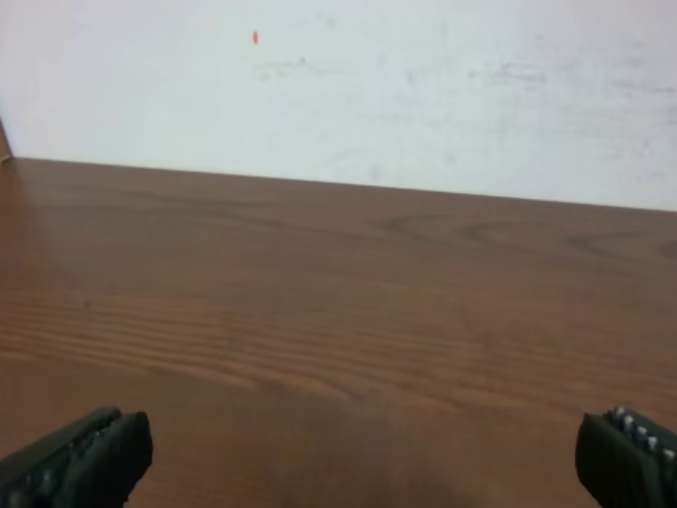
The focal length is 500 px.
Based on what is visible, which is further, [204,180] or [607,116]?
[204,180]

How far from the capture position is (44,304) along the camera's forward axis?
0.410 meters

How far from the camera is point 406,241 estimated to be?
50.6 centimetres

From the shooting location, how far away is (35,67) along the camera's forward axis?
0.623 metres

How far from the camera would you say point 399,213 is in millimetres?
557

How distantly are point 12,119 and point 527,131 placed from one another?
2.122 ft

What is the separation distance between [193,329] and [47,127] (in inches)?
17.37

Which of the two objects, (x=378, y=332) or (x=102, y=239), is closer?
(x=378, y=332)

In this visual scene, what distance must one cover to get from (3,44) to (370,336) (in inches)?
22.86

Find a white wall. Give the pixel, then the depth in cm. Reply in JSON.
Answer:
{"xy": [487, 78], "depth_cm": 53.8}

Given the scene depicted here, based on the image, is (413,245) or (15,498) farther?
(413,245)

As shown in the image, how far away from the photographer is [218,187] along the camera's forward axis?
2.016ft

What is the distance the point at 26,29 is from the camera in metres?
0.602

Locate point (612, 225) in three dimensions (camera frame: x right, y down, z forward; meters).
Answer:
(0.307, -0.032, 0.536)

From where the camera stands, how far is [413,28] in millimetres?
527

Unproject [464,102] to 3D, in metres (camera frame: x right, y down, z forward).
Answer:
(0.144, -0.172, 0.554)

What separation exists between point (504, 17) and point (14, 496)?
0.565 metres

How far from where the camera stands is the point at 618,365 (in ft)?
1.144
